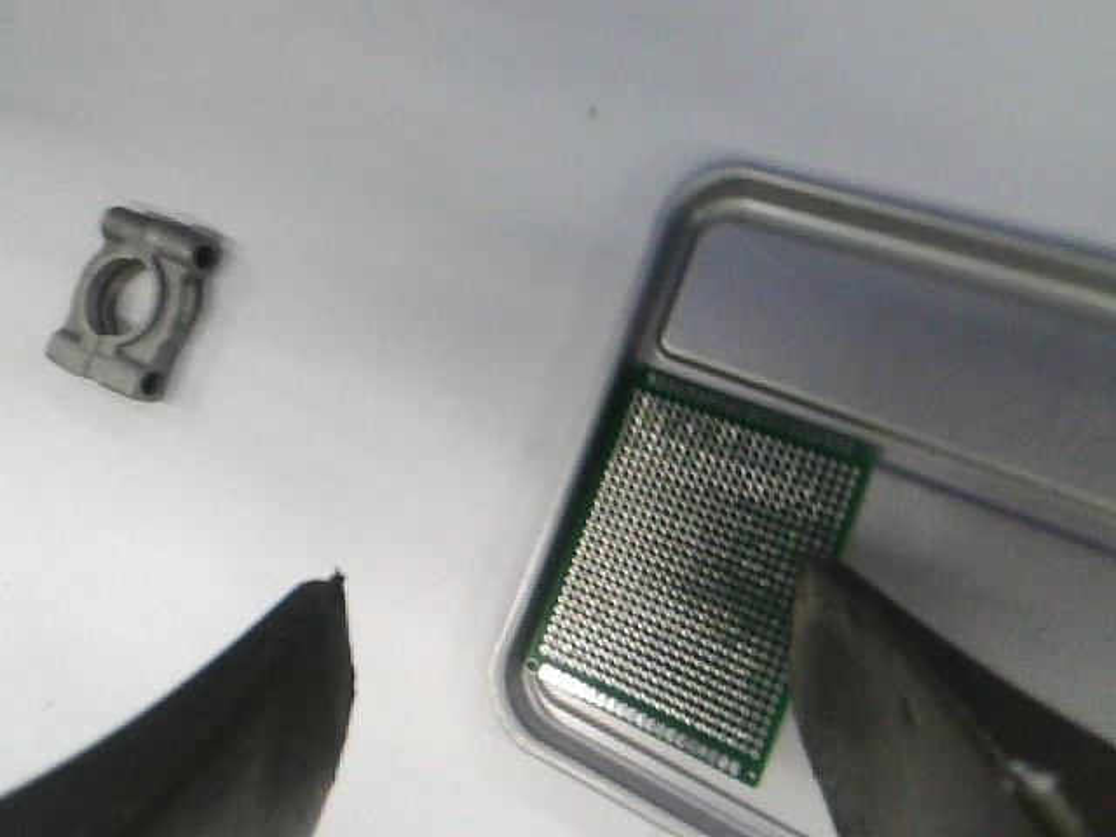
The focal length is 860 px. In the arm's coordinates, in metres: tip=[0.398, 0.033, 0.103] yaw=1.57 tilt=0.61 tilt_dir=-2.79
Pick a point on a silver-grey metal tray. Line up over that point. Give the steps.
Silver-grey metal tray: pixel (944, 340)
Where the gripper would land: (666, 611)
Error right in the image ≈ 0.066 m
Error up in the image ≈ 0.060 m
Image right, in the arm's axes = (cos(yaw), sin(yaw)) = (cos(1.57), sin(1.57)) = (0.001, 1.000)
Image up, in the arm's axes = (-sin(yaw), cos(yaw)) = (-1.000, 0.001)
Move = error right × image right + error up × image up = 0.066 × (0.001, 1.000) + 0.060 × (-1.000, 0.001) = (-0.060, 0.066) m
Goal = tip + move = (0.398, 0.033) + (-0.060, 0.066) = (0.338, 0.099) m
Distance to move = √((-0.060)² + 0.066²) = 0.089 m
Lined up before moving (within 0.02 m)? 0.089 ≥ 0.02, so no
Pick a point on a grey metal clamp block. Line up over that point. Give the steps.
Grey metal clamp block: pixel (129, 358)
Where the gripper would land: (666, 611)
Error right in the image ≈ -0.154 m
Error up in the image ≈ 0.075 m
Image right, in the arm's axes = (cos(yaw), sin(yaw)) = (cos(1.57), sin(1.57)) = (0.001, 1.000)
Image up, in the arm's axes = (-sin(yaw), cos(yaw)) = (-1.000, 0.001)
Move = error right × image right + error up × image up = -0.154 × (0.001, 1.000) + 0.075 × (-1.000, 0.001) = (-0.075, -0.154) m
Goal = tip + move = (0.398, 0.033) + (-0.075, -0.154) = (0.323, -0.121) m
Distance to move = √((-0.075)² + (-0.154)²) = 0.171 m
Lined up before moving (within 0.02 m)? 0.171 ≥ 0.02, so no
